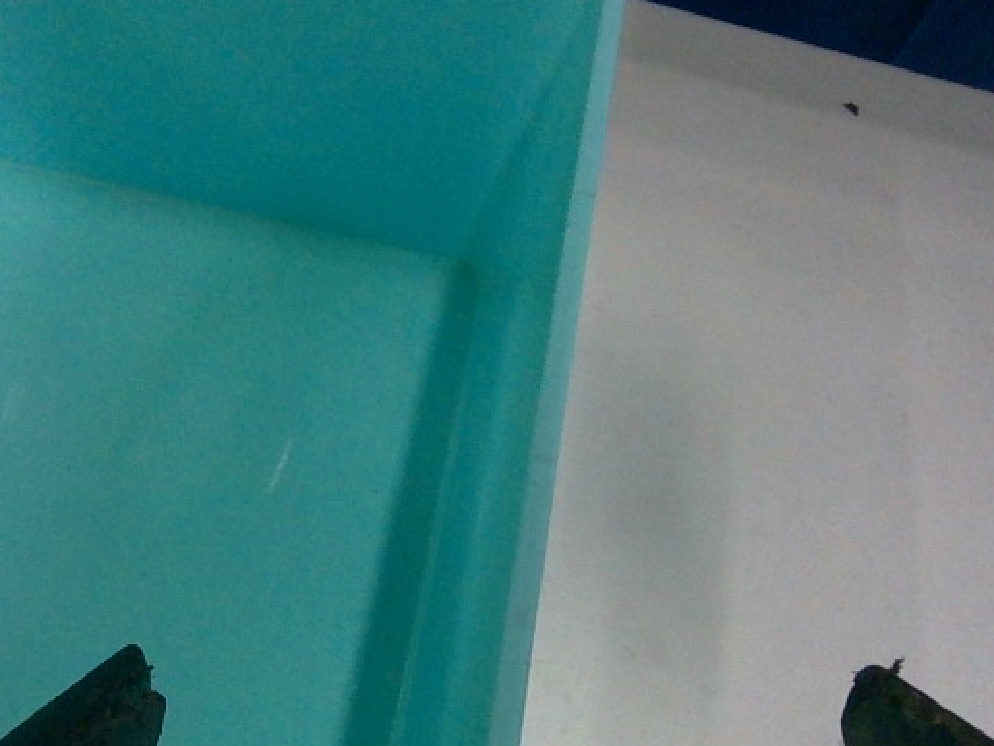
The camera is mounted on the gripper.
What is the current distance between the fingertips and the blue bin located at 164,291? ~6.7in
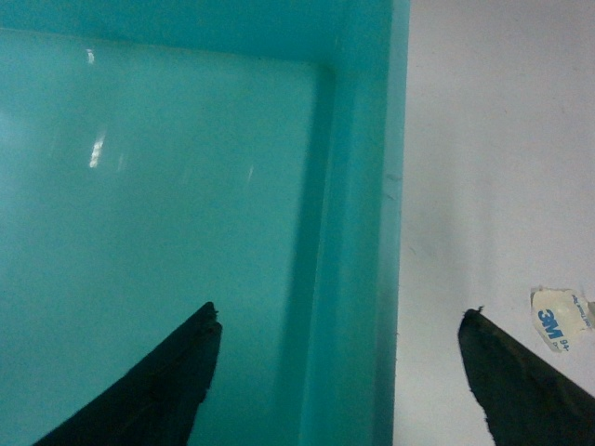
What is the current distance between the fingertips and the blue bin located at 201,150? ~4.6in
